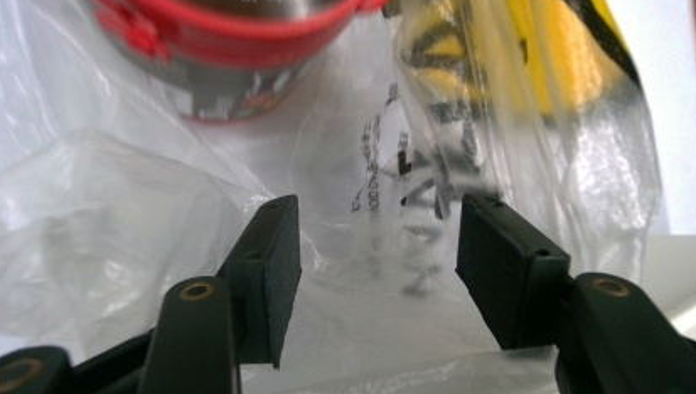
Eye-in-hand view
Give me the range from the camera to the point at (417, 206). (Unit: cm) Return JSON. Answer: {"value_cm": 15.7}
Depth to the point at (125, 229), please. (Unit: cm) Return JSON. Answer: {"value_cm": 11.9}
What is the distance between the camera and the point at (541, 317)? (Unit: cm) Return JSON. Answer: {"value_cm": 7.1}
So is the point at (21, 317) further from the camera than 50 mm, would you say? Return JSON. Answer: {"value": true}
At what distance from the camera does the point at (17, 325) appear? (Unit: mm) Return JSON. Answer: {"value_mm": 105}
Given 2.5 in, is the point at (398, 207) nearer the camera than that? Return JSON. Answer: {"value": false}
